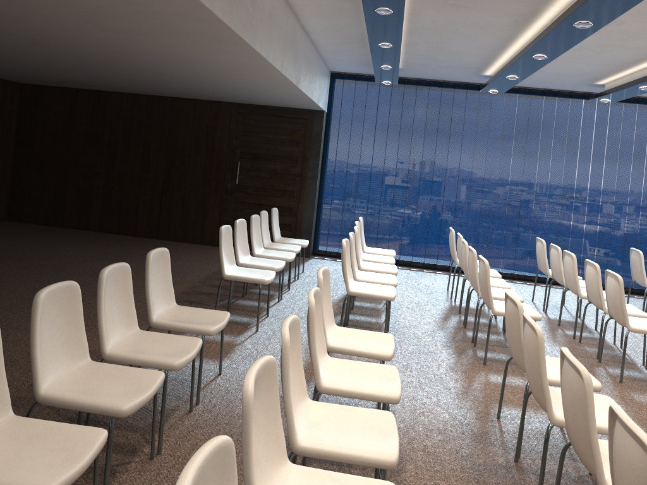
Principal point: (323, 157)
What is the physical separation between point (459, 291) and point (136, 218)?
549cm

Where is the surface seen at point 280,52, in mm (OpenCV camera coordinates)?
(-417, -1021, 5420)

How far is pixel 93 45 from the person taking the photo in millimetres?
5084

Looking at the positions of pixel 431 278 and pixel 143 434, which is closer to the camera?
pixel 143 434

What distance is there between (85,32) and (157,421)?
3.00 meters

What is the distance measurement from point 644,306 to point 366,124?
4.73 m

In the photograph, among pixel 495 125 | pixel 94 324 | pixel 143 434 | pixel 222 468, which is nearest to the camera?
pixel 222 468

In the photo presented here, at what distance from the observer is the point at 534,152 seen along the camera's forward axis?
900 centimetres

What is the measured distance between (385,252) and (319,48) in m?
2.95

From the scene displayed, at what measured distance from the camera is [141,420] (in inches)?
128

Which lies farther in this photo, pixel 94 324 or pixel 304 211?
pixel 304 211

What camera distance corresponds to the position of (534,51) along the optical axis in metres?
5.53

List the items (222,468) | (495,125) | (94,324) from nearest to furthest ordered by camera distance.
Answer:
(222,468) < (94,324) < (495,125)

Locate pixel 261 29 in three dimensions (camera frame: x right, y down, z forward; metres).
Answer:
(-0.52, -1.06, 4.59)

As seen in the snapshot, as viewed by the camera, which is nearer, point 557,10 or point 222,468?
point 222,468

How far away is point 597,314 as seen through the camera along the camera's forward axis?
6355 mm

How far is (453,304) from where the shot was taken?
6.92m

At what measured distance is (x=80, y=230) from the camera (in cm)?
957

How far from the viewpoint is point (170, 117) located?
9490 mm

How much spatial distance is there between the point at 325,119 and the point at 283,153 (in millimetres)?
910

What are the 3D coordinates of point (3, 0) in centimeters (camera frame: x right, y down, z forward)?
(-212, -103, 367)

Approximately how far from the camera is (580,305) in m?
6.91

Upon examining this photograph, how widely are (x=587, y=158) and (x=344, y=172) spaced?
3.94m
